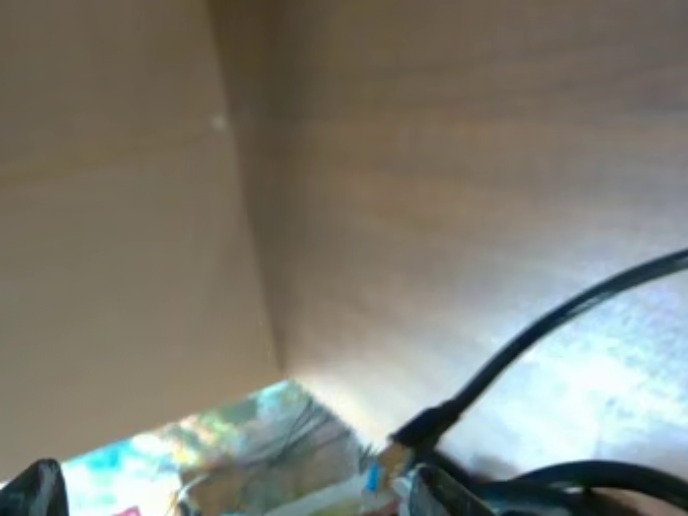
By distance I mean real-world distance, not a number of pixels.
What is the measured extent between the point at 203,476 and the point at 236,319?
5.261 feet

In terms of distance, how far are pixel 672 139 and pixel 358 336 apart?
17.07 inches

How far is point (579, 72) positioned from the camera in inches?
15.22

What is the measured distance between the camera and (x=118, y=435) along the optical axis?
2.968ft

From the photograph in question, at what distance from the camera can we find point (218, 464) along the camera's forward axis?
2.386m

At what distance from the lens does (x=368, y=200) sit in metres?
0.635

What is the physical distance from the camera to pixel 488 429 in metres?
0.560

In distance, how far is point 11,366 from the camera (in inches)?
31.94

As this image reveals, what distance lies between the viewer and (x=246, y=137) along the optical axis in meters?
0.887

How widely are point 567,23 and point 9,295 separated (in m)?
0.711

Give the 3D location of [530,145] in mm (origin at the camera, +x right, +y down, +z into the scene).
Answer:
(114, -70, 435)

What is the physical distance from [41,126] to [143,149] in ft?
0.438

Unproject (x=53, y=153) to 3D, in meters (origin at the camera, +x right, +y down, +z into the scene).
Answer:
(-0.370, -0.134, 0.799)

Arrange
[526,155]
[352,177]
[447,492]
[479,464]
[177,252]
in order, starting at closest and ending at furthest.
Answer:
[447,492] < [526,155] < [479,464] < [352,177] < [177,252]

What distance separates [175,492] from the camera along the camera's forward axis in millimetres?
2292

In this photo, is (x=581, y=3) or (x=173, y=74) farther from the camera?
(x=173, y=74)

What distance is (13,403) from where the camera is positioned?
2.690ft

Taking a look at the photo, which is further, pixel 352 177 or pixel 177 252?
pixel 177 252

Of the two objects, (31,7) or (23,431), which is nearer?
(31,7)

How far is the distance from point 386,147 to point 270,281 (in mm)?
413

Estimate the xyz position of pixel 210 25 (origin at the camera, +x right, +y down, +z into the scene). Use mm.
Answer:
(-182, -316, 880)

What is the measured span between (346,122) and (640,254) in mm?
319

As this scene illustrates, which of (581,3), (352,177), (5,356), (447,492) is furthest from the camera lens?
(5,356)
